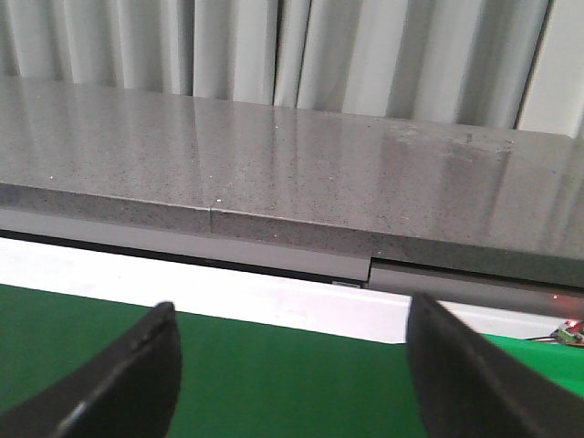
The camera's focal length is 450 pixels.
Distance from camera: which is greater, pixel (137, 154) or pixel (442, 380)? pixel (137, 154)
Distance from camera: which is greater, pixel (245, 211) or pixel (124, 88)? pixel (124, 88)
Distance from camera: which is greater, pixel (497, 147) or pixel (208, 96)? pixel (208, 96)
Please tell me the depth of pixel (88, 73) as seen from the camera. 122.6 centimetres
